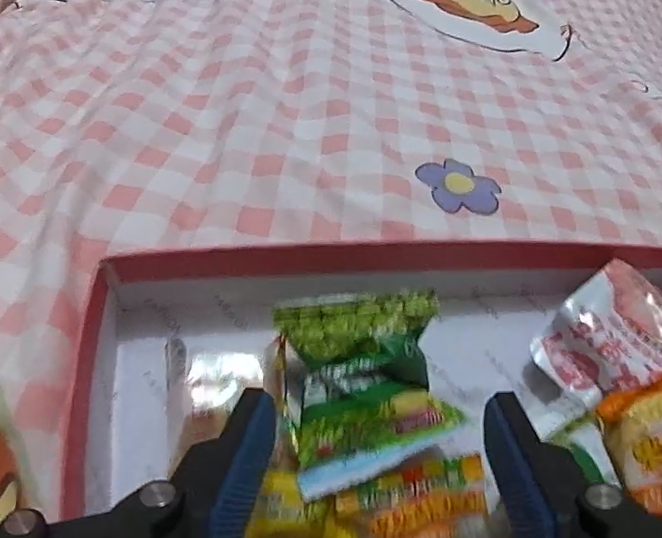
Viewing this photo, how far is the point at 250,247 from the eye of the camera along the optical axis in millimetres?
169

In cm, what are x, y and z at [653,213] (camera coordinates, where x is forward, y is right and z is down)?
(28.3, 22.4, -4.0)

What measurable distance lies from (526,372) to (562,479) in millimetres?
115

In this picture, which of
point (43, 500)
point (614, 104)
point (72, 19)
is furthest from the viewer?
point (614, 104)

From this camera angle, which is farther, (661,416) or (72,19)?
(72,19)

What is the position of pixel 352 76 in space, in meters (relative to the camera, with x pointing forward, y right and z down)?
(0.341, 0.014, -0.143)

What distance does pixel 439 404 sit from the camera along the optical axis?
0.152m

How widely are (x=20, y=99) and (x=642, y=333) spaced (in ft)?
1.242

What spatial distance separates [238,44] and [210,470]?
0.341 metres

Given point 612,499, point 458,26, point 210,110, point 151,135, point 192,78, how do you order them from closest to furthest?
point 612,499 → point 151,135 → point 210,110 → point 192,78 → point 458,26

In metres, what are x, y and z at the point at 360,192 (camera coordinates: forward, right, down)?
(0.245, 0.015, -0.039)

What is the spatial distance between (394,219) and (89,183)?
0.148 meters

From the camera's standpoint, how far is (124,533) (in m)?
0.066

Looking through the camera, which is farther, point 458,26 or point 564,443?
point 458,26

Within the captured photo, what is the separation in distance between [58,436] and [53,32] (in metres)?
0.363

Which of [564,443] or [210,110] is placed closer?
[564,443]

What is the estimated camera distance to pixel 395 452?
0.456 feet

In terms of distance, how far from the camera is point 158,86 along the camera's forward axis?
0.285 m

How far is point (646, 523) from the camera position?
0.198 feet

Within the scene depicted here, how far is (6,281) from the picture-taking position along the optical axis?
17.3cm

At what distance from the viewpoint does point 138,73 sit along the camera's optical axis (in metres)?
0.287

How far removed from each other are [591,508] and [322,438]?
0.087 metres

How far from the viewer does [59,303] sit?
15.8 centimetres
